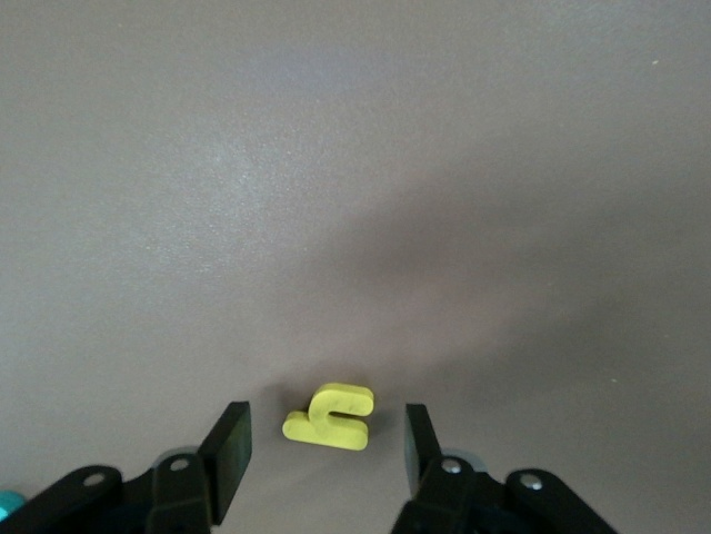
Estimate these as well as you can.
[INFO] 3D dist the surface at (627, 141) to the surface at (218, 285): 6 inches.
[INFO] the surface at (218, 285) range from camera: 7 inches.
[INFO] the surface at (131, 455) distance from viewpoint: 7 inches.
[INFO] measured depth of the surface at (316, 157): 6 inches.
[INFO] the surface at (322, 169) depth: 6 inches.
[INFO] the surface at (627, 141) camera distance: 6 inches.
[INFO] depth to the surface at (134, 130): 7 inches.
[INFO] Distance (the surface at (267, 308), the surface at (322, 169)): 2 inches.
